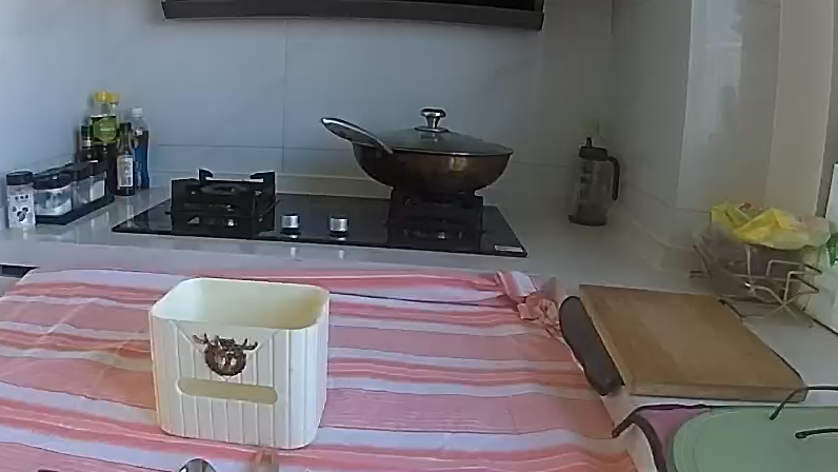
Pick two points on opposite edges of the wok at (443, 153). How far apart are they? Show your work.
Physical size ≈ 29.2 cm
Edge pixels: (355, 153), (511, 153)
Size in the image = 511 - 355 = 156 px
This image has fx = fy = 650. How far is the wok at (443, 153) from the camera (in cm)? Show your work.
Distance from the camera = focal length · physical size / size in the image = 650 · 29.2 / 156 = 121.7 cm
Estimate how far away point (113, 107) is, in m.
1.465
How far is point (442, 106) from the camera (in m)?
1.477
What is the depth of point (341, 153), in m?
1.532
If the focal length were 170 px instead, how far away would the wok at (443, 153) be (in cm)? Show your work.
Distance from the camera = focal length · physical size / size in the image = 170 · 29.2 / 156 = 31.8 cm
